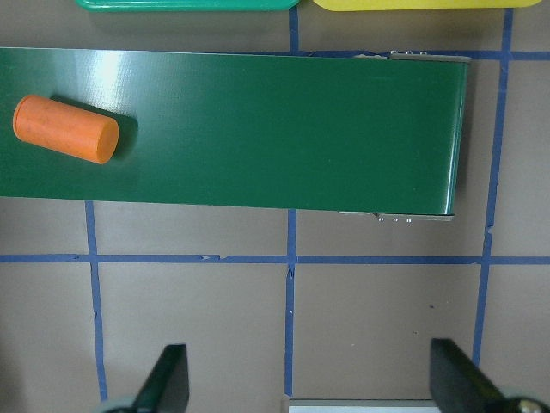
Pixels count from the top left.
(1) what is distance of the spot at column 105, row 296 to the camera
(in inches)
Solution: 19.8 in
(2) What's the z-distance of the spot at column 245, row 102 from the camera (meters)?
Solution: 0.393 m
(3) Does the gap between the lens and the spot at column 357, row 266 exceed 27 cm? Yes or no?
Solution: Yes
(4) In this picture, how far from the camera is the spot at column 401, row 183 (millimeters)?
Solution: 402 mm
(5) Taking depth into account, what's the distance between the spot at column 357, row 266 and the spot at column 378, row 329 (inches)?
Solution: 3.5 in
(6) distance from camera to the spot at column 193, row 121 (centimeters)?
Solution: 39.8 cm
